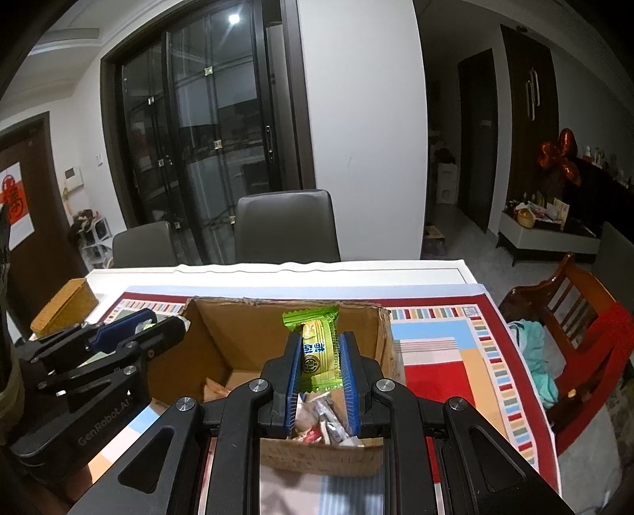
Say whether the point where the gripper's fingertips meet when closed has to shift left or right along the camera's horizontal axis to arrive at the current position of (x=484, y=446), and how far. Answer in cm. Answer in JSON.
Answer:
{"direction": "right", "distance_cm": 4.6}

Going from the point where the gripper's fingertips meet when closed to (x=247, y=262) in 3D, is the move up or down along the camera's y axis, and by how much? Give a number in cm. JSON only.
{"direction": "up", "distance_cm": 7.5}

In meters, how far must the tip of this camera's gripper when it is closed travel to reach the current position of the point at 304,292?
0.380

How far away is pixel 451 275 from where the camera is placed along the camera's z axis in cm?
50.9

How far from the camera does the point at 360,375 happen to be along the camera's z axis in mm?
81

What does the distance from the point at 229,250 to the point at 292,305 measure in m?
1.562

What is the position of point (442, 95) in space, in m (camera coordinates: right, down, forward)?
(1.752, -2.542, 2.496)

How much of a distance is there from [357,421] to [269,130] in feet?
4.536

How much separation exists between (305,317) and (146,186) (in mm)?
2000

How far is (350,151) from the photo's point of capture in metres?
1.093

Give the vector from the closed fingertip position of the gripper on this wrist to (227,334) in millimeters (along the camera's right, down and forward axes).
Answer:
(-123, 44, 166)

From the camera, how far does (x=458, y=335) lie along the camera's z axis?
36.2 cm

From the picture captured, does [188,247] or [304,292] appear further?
[188,247]

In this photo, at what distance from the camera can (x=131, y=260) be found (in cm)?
74.9

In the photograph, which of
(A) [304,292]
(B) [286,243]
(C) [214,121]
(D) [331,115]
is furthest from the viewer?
(C) [214,121]

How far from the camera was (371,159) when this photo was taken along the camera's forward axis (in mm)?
1104

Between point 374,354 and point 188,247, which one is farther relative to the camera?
point 188,247

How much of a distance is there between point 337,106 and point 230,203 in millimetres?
881

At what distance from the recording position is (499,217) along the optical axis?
1890 mm

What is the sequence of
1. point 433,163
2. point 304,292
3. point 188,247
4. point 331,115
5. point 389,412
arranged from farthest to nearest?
point 433,163 → point 188,247 → point 331,115 → point 304,292 → point 389,412

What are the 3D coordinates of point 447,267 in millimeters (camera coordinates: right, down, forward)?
(306, -13, 537)

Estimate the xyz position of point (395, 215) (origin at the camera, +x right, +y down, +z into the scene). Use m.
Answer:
(0.401, -0.309, 1.252)

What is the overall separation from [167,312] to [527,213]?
234.0cm

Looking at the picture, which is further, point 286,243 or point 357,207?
point 357,207

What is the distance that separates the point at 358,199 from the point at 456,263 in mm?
783

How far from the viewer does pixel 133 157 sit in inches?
51.62

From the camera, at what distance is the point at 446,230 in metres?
2.338
